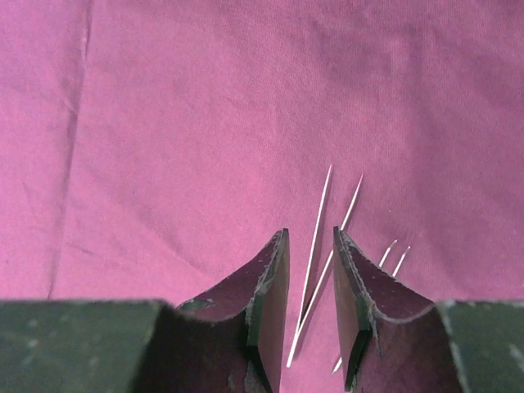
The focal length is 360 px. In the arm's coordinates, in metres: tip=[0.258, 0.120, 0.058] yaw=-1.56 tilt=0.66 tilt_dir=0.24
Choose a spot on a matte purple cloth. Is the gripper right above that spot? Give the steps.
Matte purple cloth: at (167, 114)
Going straight down, the gripper lands at: (327, 206)
Error right in the image ≈ -0.090 m
Error up in the image ≈ 0.049 m
Image right, in the arm's axes = (cos(yaw), sin(yaw)) = (cos(-1.56), sin(-1.56)) = (0.011, -1.000)
Image up, in the arm's axes = (-sin(yaw), cos(yaw)) = (1.000, 0.011)
Move = error right × image right + error up × image up = -0.090 × (0.011, -1.000) + 0.049 × (1.000, 0.011) = (0.048, 0.091) m
Target = tip + move = (0.258, 0.120) + (0.048, 0.091) = (0.306, 0.211) m
Length of the move = √(0.048² + 0.091²) = 0.103 m
Lined up (within 0.02 m)? 0.103 ≥ 0.02, so no
